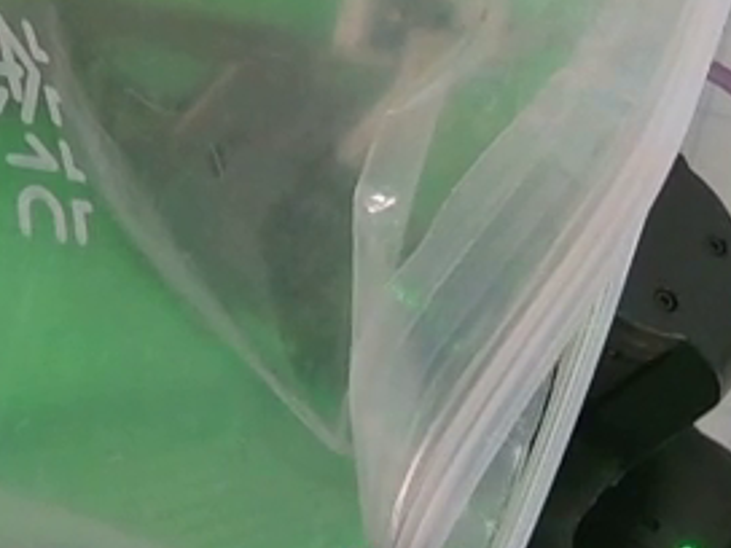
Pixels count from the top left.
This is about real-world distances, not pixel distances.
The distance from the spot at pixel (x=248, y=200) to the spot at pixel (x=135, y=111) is 3 centimeters.
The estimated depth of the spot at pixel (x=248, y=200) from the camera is 21 centimeters.
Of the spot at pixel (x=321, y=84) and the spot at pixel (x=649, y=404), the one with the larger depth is the spot at pixel (x=649, y=404).
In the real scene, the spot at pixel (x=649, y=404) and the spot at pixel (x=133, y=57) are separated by 15 centimeters, point to point.
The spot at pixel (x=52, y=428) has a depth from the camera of 22 centimeters.
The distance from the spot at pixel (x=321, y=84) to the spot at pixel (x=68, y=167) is 5 centimeters.
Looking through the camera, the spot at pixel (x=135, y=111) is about 21 centimeters away.
